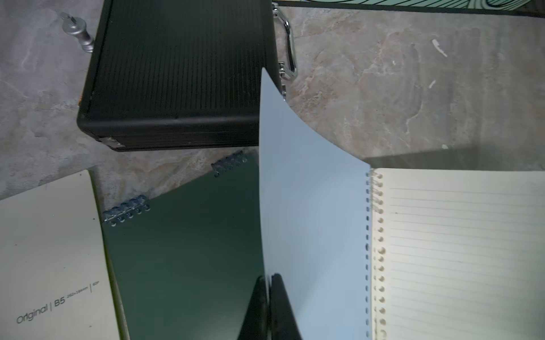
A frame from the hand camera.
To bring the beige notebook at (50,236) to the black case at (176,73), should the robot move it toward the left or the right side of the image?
right

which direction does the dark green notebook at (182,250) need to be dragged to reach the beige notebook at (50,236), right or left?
left

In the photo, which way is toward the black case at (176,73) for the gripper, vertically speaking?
up

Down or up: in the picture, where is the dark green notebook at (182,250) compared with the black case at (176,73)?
down

